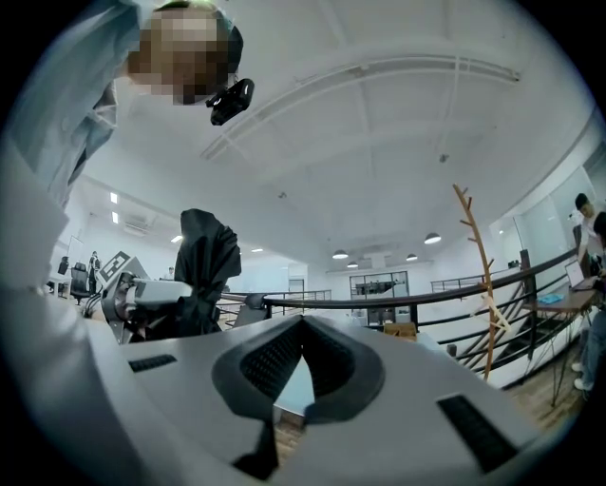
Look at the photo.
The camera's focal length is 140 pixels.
Query: What's the extra depth of the surface at (321, 281) beyond the umbrella @ (206, 256)?
1: 3.63 meters
2: 6.33 meters
3: 19.23 meters
4: 11.03 meters
Result: 2
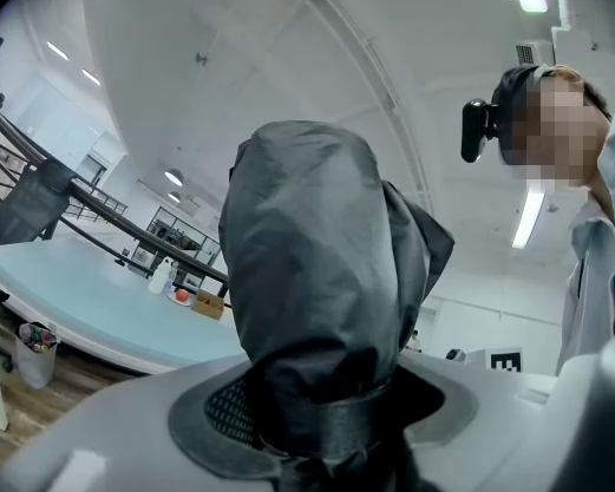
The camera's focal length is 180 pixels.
Query: What's the extra depth of the surface at (224, 143) beyond the surface at (442, 150)?
1: 1.03 meters
2: 4.15 meters
3: 8.33 meters
4: 2.07 meters
Result: 4
